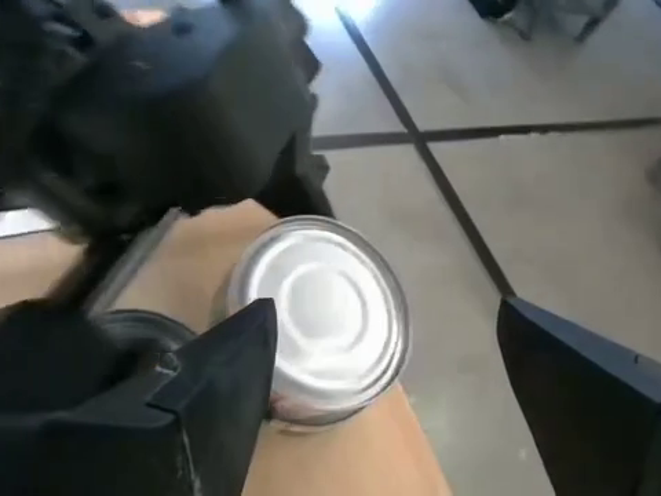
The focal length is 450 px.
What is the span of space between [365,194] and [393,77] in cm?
80.2

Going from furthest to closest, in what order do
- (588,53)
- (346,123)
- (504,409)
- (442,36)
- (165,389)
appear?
(588,53)
(442,36)
(346,123)
(504,409)
(165,389)

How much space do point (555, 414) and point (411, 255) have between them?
59.61 inches

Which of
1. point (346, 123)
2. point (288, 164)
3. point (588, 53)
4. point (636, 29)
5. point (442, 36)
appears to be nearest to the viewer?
point (288, 164)

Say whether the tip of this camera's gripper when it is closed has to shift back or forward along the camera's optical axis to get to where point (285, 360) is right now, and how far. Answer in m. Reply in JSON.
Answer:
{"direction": "forward", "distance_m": 0.073}

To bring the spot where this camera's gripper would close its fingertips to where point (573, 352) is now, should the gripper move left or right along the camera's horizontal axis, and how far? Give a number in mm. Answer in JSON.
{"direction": "right", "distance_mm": 25}

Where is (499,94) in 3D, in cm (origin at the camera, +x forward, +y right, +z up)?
(235.1, 91.1, 82.7)

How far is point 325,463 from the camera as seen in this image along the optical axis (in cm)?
22.9

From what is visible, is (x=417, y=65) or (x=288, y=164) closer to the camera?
(x=288, y=164)

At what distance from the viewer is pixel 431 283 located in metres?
1.532

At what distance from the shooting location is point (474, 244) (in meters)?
1.694

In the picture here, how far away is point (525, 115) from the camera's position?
231.2 centimetres

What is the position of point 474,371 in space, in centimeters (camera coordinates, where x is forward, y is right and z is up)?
(139.4, 45.9, -39.2)

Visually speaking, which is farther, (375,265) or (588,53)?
(588,53)

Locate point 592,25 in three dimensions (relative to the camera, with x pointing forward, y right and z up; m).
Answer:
(3.170, 1.944, 1.647)

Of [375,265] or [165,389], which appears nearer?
[165,389]

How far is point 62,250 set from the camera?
24.7cm

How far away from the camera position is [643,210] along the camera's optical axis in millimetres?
2147

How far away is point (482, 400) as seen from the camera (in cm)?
134.7

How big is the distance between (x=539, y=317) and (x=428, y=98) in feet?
7.298

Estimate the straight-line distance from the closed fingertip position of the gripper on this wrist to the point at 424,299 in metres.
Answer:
1.421

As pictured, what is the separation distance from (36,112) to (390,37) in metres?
2.507

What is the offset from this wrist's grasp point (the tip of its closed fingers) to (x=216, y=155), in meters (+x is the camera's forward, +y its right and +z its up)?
(0.007, -0.046, 0.042)

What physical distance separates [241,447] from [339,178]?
5.342 feet

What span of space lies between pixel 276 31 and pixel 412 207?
63.78 inches

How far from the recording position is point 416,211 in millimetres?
1700

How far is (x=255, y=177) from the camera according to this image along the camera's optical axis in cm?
12.0
